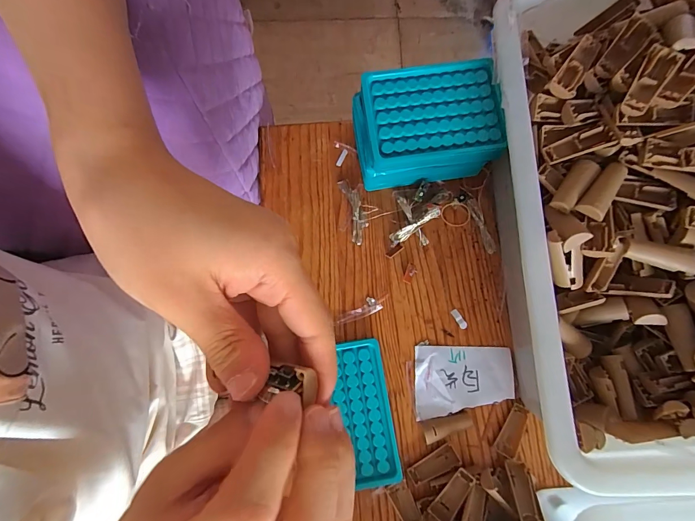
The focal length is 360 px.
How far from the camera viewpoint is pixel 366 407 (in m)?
0.350

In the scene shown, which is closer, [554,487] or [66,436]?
[66,436]

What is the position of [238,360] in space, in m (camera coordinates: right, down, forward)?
(-0.040, 0.037, 0.131)

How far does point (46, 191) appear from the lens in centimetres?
30.9

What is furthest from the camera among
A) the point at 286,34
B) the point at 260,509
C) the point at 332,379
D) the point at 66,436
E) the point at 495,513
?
the point at 286,34

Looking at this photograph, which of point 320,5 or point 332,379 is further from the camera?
point 320,5

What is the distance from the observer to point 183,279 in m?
0.127

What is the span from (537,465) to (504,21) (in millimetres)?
409

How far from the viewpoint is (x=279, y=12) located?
3.537 ft

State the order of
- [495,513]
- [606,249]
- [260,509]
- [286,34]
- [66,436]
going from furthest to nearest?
[286,34], [495,513], [606,249], [66,436], [260,509]

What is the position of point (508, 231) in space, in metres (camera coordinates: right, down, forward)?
(0.169, -0.030, 0.376)

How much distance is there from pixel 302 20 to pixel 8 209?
40.44 inches

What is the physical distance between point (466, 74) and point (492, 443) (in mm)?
360

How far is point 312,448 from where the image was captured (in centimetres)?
12.2

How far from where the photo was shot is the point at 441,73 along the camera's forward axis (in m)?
0.347

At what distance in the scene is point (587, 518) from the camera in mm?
247

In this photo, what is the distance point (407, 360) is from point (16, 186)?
385 millimetres

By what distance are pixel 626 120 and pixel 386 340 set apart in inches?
10.70

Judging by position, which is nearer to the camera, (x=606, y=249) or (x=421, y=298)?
(x=606, y=249)

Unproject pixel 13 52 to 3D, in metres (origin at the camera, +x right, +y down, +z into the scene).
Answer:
(-0.189, -0.118, 0.202)

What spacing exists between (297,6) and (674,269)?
3.880 ft

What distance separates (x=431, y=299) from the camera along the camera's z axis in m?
0.384

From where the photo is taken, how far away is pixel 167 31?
0.704 ft
